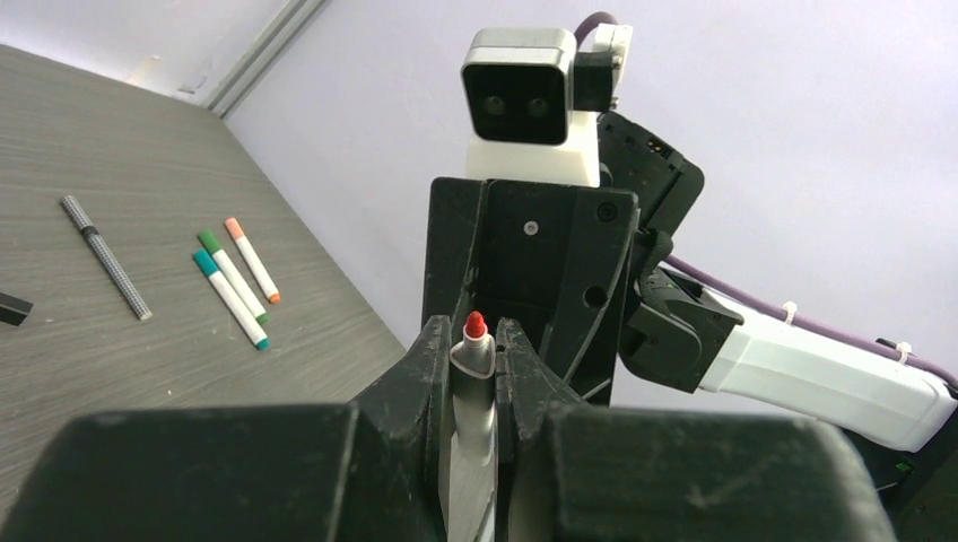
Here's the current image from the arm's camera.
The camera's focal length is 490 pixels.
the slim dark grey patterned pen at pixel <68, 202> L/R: left
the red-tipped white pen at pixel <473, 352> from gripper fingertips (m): 0.025
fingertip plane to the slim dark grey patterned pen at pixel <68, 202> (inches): 8.8
